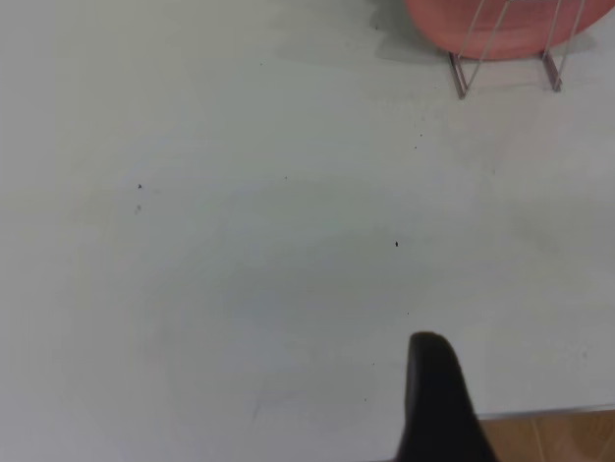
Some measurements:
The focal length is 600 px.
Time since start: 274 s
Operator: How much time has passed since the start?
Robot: 274 s
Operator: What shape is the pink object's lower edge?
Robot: Rounded, curved
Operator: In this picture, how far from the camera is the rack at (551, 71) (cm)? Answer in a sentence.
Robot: Looking through the camera, the rack at (551, 71) is about 50.3 centimeters away.
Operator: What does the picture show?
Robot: A mostly bare, white, speckled tabletop with a pink rounded object and a wire rack at the top, and a dark gripper finger at the bottom.
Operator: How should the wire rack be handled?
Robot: Gently, gripping its thin wires
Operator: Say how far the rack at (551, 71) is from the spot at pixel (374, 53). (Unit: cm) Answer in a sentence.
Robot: A string stretched from the rack at (551, 71) to the spot at pixel (374, 53) would measure 14.7 centimeters.
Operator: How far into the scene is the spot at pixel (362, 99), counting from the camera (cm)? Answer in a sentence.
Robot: In camera coordinates, the spot at pixel (362, 99) has a depth of 50.0 centimeters.
